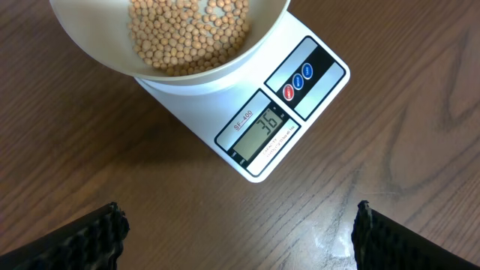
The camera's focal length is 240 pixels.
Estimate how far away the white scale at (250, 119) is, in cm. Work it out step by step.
Physical size ≈ 15.1 cm
Edges: (196, 133), (297, 20)
Size in pixels = √((297 - 196)² + (133 - 20)²) = 152 px
Distance = focal length × physical size / size in pixels = 240 × 15.1 / 152 = 23.8 cm
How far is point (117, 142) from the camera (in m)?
0.250
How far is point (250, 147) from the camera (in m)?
0.233
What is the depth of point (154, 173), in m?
0.246
